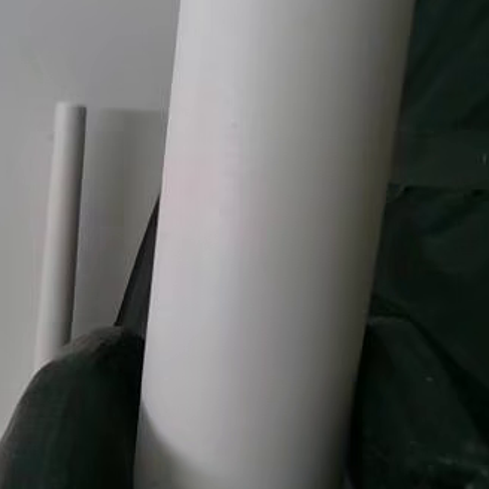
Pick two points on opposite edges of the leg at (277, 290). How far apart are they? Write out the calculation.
Physical size ~ 2.7 cm
Edge pixels: (154, 277), (369, 300)
Apparent size = sqrt((369 - 154)**2 + (300 - 277)**2) = 216 px
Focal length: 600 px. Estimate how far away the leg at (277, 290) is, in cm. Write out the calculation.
Depth = focal length * physical size / apparent size = 600 * 2.7 / 216 = 7.5 cm
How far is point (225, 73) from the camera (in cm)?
6.8
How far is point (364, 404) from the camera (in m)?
0.074
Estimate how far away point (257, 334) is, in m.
0.069
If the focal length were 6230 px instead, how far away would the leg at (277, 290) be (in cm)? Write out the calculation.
Depth = focal length * physical size / apparent size = 6230 * 2.7 / 216 = 77.9 cm
